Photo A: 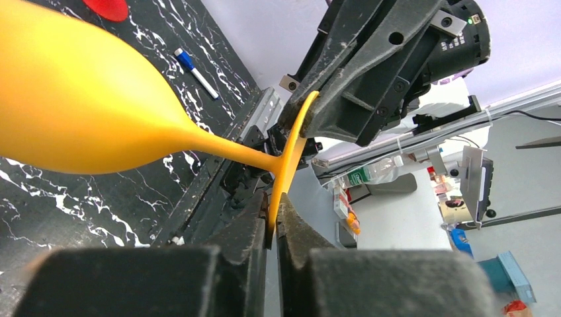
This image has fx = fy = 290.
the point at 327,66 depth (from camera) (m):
0.141
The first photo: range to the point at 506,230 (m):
2.365
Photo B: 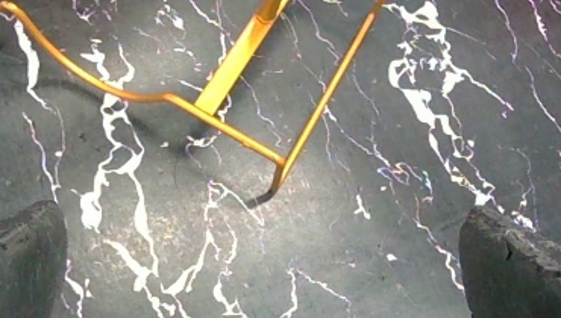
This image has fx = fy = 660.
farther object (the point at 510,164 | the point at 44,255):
point at 510,164
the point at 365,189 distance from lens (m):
0.409
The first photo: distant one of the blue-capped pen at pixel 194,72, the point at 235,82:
point at 235,82
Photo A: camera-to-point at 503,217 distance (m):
2.414
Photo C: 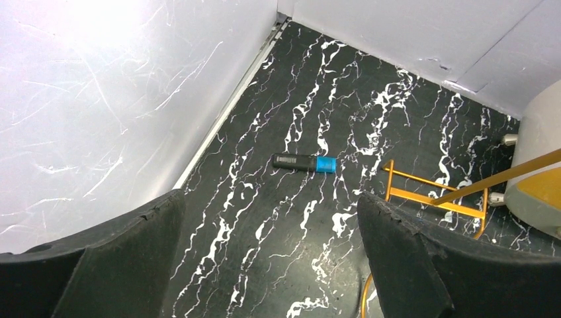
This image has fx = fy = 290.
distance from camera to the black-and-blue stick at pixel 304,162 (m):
0.486
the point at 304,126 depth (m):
0.525
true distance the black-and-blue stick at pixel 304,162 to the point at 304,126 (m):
0.077
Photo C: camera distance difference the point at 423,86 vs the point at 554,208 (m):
0.175
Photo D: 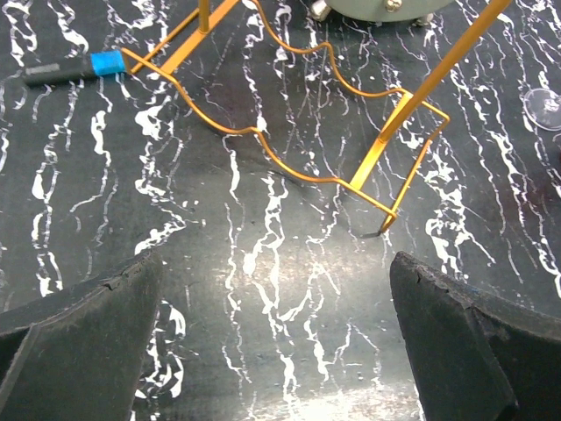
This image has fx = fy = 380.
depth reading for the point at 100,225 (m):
0.378
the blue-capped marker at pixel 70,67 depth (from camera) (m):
0.412
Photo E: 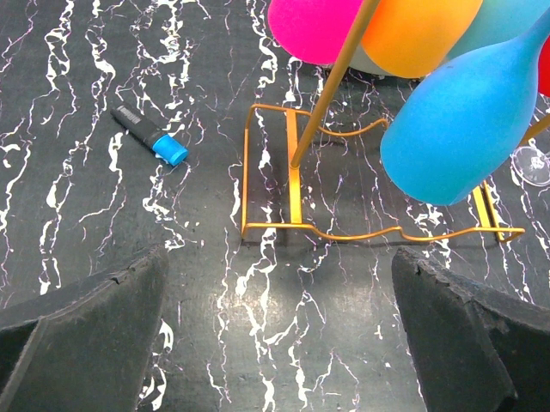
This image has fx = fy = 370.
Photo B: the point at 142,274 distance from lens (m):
0.365
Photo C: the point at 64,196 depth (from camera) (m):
0.289
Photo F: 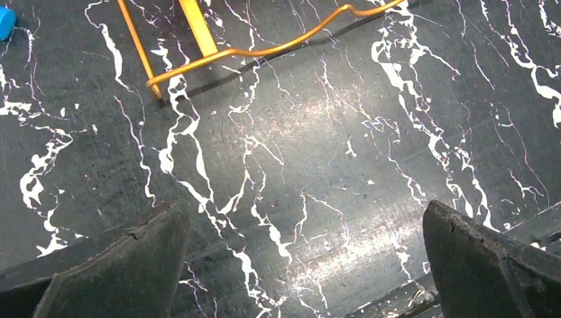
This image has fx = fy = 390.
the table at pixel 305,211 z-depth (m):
0.342
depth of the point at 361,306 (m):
0.338
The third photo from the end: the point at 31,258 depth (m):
0.357
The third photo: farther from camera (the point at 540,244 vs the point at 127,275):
point at 540,244
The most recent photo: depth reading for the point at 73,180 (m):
0.329
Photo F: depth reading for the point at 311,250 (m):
0.339
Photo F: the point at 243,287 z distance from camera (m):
0.331
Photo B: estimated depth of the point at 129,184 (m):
0.378
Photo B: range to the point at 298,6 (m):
0.438
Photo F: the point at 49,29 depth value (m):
0.340
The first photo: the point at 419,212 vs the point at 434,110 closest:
point at 434,110
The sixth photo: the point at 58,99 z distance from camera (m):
0.335
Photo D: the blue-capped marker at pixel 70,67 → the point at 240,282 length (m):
0.299
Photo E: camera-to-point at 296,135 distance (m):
0.439
